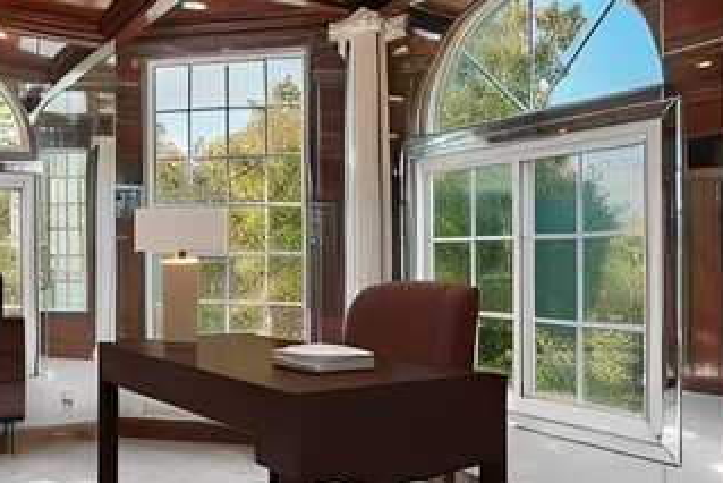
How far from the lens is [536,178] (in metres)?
3.81

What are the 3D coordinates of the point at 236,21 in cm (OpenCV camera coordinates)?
(-79, -138, 469)

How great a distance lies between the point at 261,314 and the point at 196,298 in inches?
74.9

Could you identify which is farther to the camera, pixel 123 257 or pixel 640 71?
pixel 123 257

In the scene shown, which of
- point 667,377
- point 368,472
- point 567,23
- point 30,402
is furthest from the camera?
point 30,402

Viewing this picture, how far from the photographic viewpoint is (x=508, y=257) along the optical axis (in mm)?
3951

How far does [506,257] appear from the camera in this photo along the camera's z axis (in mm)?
3966

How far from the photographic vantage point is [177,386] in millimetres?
2435

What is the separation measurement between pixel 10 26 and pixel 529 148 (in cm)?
323

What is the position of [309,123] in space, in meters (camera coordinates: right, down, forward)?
(-0.34, -0.73, 4.71)

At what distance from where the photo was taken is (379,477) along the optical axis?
1.93 m

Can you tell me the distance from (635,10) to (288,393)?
2.39m

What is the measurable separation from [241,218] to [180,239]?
1.95 meters

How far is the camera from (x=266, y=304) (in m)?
4.84

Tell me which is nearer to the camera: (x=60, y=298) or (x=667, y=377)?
(x=667, y=377)

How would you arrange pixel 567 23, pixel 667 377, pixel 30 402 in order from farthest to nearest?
pixel 30 402 > pixel 567 23 > pixel 667 377

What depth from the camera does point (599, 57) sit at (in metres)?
3.53

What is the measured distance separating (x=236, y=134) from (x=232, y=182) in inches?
12.2

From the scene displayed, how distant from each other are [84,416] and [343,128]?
8.31 ft

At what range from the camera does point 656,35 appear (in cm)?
320

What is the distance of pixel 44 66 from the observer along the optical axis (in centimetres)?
480

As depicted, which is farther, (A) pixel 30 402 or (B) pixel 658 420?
(A) pixel 30 402

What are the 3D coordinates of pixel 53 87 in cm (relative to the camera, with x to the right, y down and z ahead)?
(-204, -102, 481)
